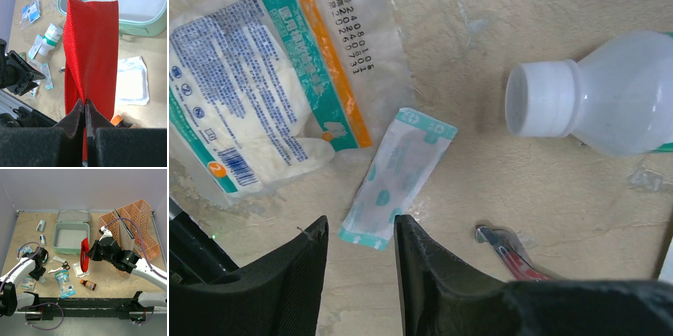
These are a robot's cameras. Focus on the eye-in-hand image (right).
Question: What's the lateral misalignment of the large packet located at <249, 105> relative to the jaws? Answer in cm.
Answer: The off-center distance of the large packet located at <249, 105> from the gripper centerline is 5.7 cm left.

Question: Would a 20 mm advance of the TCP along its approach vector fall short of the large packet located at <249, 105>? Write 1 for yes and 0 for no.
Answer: 1

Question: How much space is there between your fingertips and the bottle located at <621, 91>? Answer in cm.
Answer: Measured from the fingertips, the bottle located at <621, 91> is 11.3 cm away.

